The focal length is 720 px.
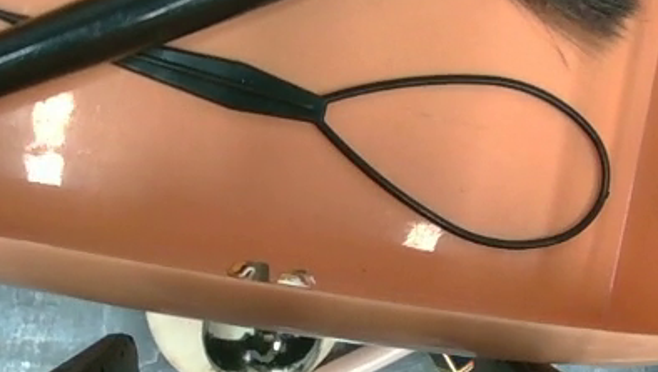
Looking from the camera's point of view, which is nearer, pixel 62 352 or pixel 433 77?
pixel 433 77

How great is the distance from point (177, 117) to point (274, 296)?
0.217 ft

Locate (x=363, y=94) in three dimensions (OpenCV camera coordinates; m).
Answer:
(0.007, -0.020, 0.165)

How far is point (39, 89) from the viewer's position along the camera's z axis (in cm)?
15.0

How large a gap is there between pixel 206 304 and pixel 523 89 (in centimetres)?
10.0

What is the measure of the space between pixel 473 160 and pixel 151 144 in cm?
7.3

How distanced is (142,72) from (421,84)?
0.061m

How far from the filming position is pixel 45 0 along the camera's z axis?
151 mm

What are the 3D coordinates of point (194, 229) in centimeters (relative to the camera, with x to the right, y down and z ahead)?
(-2.9, 1.0, 15.5)

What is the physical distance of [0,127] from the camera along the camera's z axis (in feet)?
0.484

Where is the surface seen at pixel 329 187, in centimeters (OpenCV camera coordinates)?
(0.0, 0.1, 16.3)

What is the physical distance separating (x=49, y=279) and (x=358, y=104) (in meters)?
0.083

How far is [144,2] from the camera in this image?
0.145m

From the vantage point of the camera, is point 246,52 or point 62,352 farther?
point 62,352

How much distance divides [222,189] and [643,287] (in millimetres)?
99

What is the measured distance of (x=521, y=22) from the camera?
172mm

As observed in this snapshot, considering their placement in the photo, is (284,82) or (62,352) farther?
(62,352)

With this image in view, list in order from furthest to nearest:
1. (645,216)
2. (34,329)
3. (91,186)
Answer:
(34,329), (645,216), (91,186)

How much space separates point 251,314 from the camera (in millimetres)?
105

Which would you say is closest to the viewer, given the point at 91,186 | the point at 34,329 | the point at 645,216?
the point at 91,186

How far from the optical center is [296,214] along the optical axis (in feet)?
0.527

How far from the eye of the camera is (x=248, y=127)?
0.159m

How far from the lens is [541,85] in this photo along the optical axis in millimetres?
174
